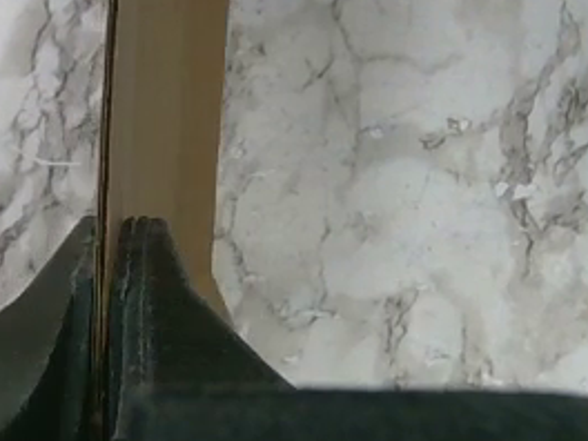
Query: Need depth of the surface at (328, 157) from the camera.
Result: 46 cm
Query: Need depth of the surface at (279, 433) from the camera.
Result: 3 cm
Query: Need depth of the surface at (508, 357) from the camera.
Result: 44 cm
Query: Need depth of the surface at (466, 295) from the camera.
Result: 45 cm
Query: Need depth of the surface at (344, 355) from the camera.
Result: 43 cm
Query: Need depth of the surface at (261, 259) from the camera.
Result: 44 cm
